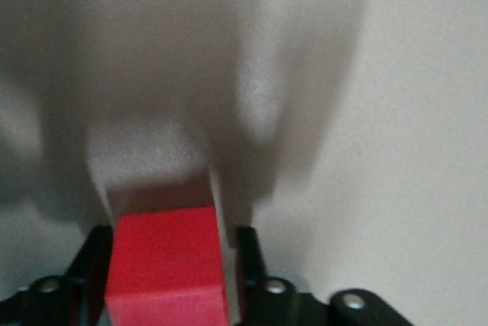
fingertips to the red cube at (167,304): 0.041 m
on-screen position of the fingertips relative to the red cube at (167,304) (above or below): above
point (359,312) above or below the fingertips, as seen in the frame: below
